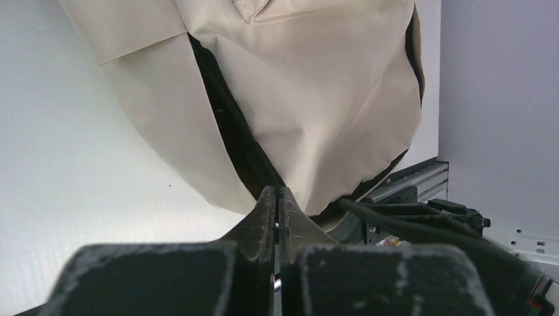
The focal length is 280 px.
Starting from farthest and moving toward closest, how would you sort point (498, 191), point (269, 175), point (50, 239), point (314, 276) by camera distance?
1. point (498, 191)
2. point (50, 239)
3. point (269, 175)
4. point (314, 276)

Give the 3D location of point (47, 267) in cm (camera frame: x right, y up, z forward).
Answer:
(-16.9, -7.8, 20.3)

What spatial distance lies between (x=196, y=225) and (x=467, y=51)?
2.401ft

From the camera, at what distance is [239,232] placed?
0.287 feet

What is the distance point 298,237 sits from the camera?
82 millimetres

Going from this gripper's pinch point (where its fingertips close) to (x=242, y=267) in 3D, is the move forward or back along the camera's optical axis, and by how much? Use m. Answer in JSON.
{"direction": "back", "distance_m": 0.109}

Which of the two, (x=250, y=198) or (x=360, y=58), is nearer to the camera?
(x=250, y=198)

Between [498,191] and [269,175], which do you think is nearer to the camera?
[269,175]

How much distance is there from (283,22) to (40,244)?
22.9 cm

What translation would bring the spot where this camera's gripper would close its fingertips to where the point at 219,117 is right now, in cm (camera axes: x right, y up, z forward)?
(-3.6, 4.3, 2.3)

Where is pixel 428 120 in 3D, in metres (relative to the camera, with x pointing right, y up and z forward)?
(0.341, 0.089, 0.649)

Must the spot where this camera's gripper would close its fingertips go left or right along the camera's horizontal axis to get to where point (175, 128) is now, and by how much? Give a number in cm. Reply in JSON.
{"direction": "left", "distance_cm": 6.6}

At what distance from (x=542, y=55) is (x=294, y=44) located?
67.1 centimetres

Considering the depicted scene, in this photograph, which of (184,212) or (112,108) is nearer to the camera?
(112,108)

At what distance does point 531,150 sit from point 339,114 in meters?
0.655

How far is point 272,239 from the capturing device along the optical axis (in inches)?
3.31

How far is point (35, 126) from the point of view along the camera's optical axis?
0.192 metres

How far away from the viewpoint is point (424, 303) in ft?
0.099

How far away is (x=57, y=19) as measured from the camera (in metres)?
0.196

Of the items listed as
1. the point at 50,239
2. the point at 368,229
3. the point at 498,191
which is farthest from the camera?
the point at 498,191

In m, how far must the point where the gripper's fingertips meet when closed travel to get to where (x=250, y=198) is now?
0.035

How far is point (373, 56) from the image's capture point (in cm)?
23.8

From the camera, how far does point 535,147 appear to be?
61.2cm

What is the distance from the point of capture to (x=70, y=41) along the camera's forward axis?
201mm

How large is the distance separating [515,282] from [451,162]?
2.200ft

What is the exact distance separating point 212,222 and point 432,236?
0.200m

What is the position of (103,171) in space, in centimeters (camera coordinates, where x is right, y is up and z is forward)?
(-14.0, -1.0, 22.1)
